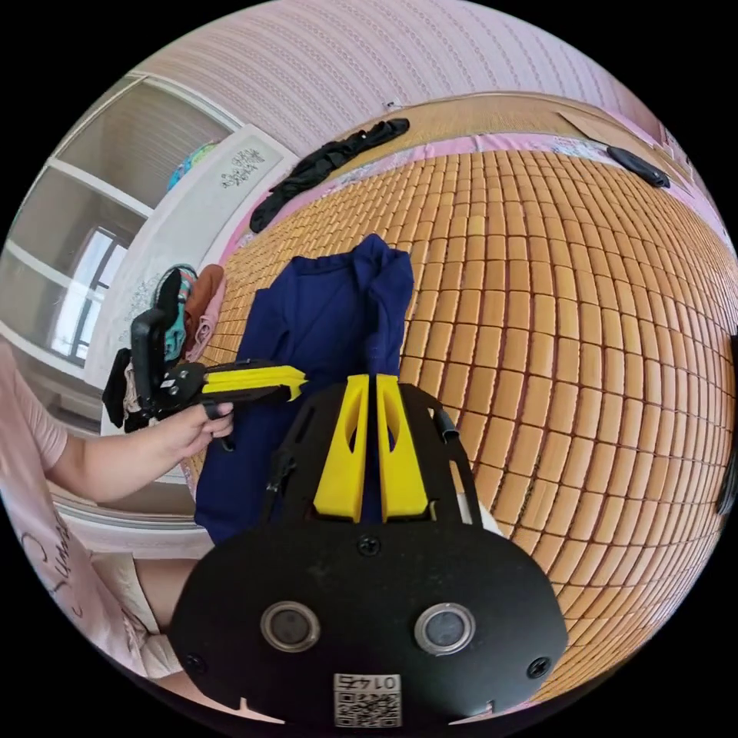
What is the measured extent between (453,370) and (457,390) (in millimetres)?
20

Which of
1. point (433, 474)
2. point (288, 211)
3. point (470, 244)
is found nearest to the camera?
point (433, 474)

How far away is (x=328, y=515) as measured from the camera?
0.06 meters

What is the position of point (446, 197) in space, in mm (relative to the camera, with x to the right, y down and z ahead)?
(124, -290, 265)

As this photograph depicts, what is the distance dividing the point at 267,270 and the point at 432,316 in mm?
498

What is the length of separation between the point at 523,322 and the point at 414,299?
12.5 centimetres

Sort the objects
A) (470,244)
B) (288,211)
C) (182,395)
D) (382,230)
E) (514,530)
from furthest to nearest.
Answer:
1. (288,211)
2. (382,230)
3. (470,244)
4. (182,395)
5. (514,530)

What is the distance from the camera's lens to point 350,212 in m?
0.39

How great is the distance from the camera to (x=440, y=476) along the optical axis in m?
0.07

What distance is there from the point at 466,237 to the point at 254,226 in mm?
947

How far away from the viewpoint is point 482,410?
0.574ft

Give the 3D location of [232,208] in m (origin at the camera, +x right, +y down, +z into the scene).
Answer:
(-0.868, -1.060, 0.943)

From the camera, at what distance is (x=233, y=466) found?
1.109 ft

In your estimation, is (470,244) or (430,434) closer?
(430,434)

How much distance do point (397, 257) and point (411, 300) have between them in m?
0.06

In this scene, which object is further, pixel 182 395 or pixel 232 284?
pixel 232 284

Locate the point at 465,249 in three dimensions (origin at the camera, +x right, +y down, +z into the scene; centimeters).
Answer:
(11.9, -15.9, 22.6)

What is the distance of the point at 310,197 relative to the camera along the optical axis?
56.8cm

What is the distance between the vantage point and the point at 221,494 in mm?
341

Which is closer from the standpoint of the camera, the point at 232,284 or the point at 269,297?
the point at 269,297

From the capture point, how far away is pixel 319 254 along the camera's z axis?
386mm

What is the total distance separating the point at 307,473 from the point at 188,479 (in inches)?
29.82

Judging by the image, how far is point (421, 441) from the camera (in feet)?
0.26
